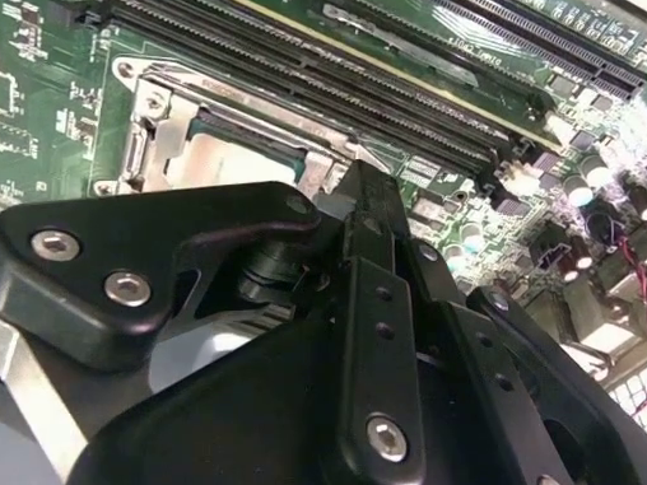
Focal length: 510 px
<question>Estimate the camera's range to the spot at 391,55.</question>
<answer>5.2 inches.</answer>
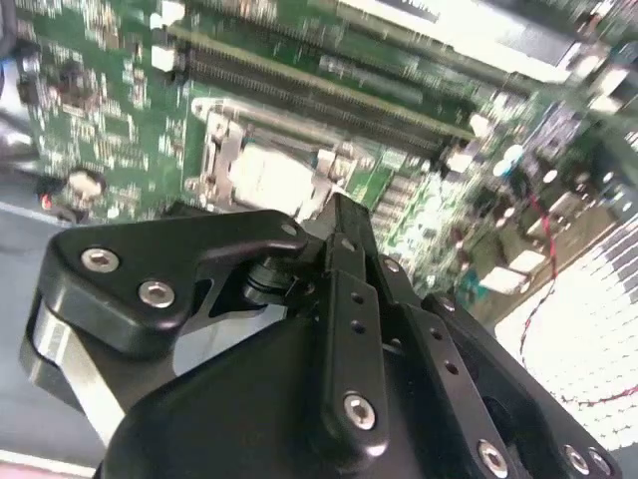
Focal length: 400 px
<question>Estimate the camera's range to the spot at 326,325.</question>
<answer>3.1 inches.</answer>
